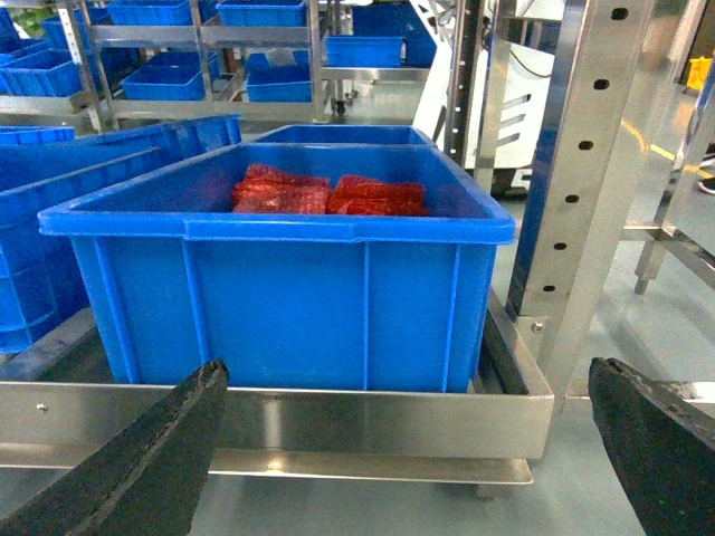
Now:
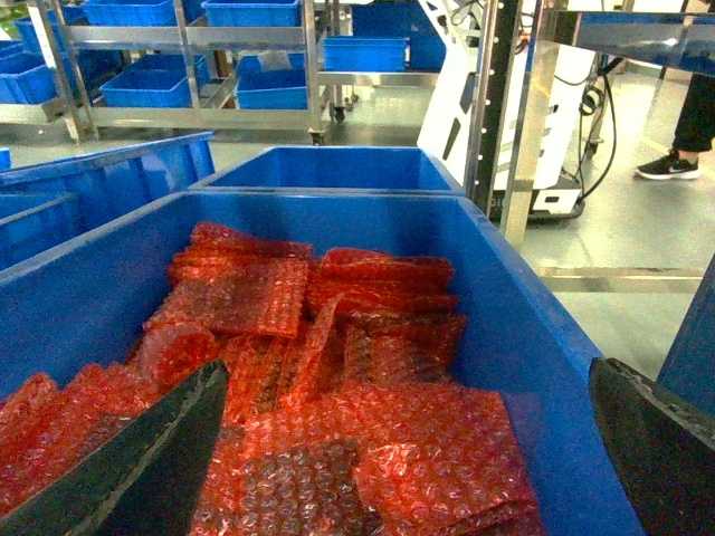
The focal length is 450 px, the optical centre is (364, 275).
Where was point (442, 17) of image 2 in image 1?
[432, 18]
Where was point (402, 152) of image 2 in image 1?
[395, 129]
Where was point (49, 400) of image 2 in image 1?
hidden
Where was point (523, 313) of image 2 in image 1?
[453, 185]
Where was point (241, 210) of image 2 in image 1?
[279, 157]
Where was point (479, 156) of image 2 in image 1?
[454, 128]
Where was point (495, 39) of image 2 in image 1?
[463, 37]
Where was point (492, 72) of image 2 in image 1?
[461, 62]
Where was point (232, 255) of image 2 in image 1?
[275, 184]
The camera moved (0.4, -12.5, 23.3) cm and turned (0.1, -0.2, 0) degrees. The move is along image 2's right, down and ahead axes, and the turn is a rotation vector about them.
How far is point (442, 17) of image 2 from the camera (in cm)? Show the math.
Match in image 1: (432, 18)
Lens distortion: small
Without the rotation = (432, 18) rotated by (-0.1, 0.2, 0) degrees = (434, 19)
Shift in x = 434 − 442 = -8 px, too small to triangulate
Estimated depth ≈ 162.0 cm
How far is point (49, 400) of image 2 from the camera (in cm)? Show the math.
Match in image 1: hidden, so can't triangulate
Estimated depth ≈ 27.3 cm
